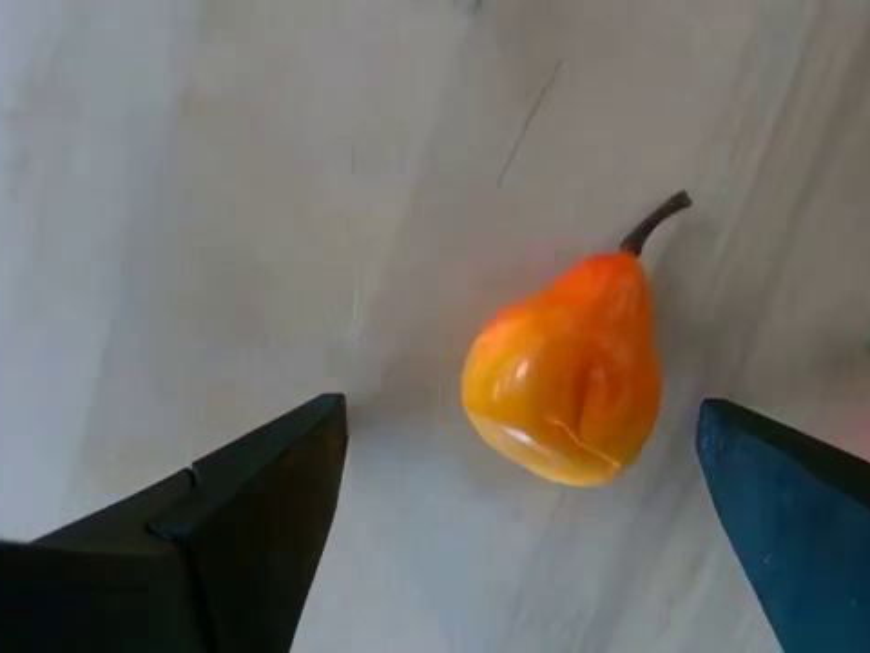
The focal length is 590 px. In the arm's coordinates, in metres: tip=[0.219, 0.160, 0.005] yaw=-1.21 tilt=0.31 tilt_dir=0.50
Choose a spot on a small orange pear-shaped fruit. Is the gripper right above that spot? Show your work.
Small orange pear-shaped fruit: pixel (562, 369)
Going straight down, the gripper lands at: (525, 433)
Offset right in the picture ≈ 0.005 m
Offset up in the picture ≈ 0.015 m
Picture right, in the arm's axes = (cos(yaw), sin(yaw)) = (cos(-1.21), sin(-1.21)) = (0.353, -0.936)
Picture up, in the arm's axes = (-sin(yaw), cos(yaw)) = (0.936, 0.353)
Move = offset right × picture right + offset up × picture up = 0.005 × (0.353, -0.936) + 0.015 × (0.936, 0.353) = (0.016, 0.001) m
Goal = tip + move = (0.219, 0.160) + (0.016, 0.001) = (0.235, 0.161) m
Distance to move = √(0.016² + 0.001²) = 0.016 m
Lined up (within 0.02 m)? 0.016 < 0.02, so yes
